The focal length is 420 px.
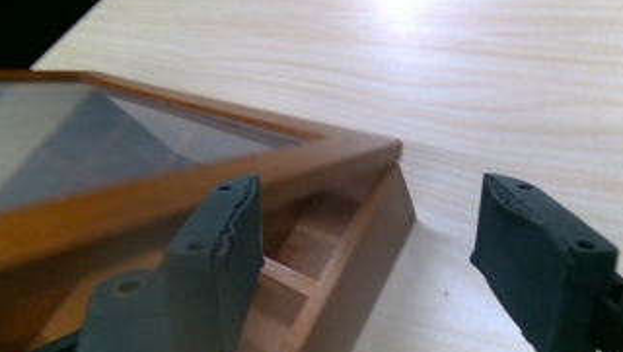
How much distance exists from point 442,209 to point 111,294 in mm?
191

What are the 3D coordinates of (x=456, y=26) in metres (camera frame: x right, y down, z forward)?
(0.106, -0.109, 0.302)

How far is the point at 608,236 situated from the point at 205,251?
0.19 m

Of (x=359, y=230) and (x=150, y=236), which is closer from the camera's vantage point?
(x=150, y=236)

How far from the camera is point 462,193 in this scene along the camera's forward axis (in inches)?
8.92

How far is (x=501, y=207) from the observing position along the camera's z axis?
0.09 metres

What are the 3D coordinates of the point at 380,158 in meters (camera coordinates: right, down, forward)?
(0.033, -0.008, 0.201)

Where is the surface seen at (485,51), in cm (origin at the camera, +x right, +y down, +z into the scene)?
(11.7, -8.4, 27.8)

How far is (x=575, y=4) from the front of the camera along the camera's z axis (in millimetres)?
272

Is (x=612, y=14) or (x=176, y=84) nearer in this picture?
(x=612, y=14)

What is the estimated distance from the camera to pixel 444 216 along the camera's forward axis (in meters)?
0.22

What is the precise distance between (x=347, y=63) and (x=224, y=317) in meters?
0.27

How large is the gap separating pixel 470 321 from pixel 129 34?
0.47m

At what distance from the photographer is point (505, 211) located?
8.6 cm

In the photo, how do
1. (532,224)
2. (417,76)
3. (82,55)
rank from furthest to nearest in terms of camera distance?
(82,55) → (417,76) → (532,224)

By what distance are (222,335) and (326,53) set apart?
295 mm

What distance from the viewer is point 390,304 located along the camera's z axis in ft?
0.68

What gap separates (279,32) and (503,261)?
0.33 meters

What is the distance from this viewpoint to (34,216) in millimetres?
92

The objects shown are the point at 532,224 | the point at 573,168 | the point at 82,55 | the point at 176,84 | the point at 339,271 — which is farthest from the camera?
the point at 82,55

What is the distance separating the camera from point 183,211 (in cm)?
10.6

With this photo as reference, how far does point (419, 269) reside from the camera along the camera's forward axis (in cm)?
21.2

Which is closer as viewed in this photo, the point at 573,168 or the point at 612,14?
the point at 573,168
